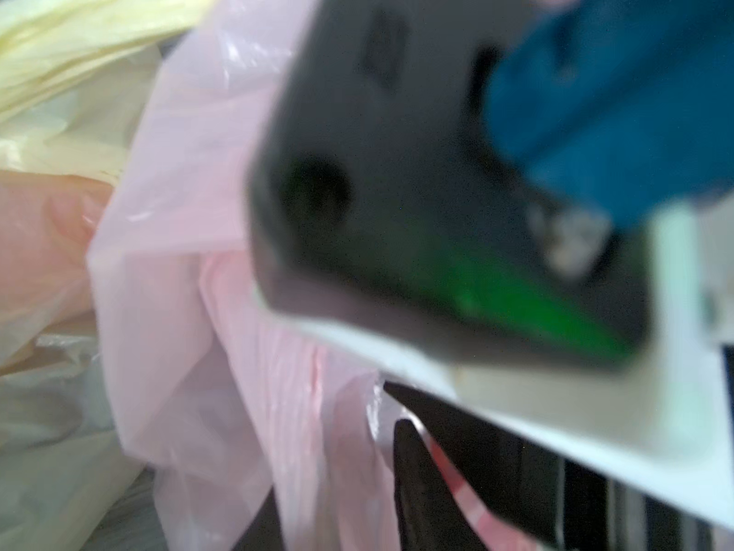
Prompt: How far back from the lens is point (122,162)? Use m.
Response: approximately 0.113 m

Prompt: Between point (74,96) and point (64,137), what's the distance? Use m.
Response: approximately 0.013 m

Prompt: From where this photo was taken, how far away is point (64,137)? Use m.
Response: approximately 0.097 m

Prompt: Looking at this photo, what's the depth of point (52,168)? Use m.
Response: approximately 0.099 m

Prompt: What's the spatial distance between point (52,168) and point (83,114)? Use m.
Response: approximately 0.021 m

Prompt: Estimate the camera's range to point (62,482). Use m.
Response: approximately 0.102 m

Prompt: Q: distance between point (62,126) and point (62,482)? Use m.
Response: approximately 0.114 m

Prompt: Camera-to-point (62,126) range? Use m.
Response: approximately 0.095 m

